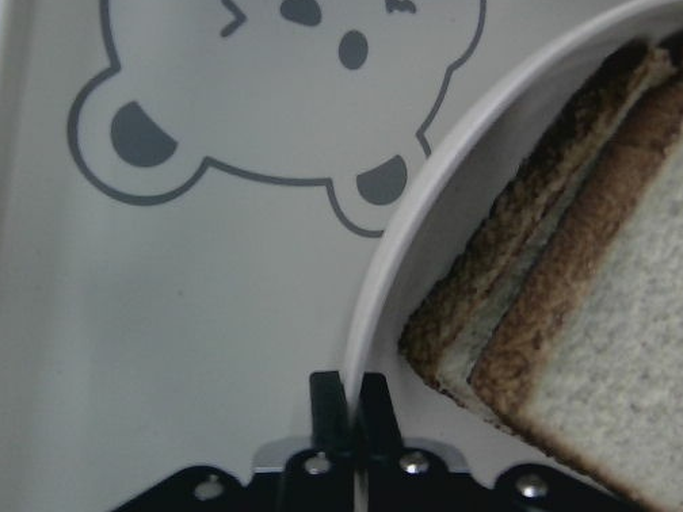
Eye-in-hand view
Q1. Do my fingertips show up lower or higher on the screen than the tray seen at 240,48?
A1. In the frame, the fingertips appear lower than the tray seen at 240,48.

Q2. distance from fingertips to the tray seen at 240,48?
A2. 99 millimeters, roughly.

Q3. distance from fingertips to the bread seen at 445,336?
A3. 37 millimeters, roughly.

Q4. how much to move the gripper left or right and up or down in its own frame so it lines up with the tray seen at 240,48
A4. Go 27 millimeters left and 94 millimeters up.

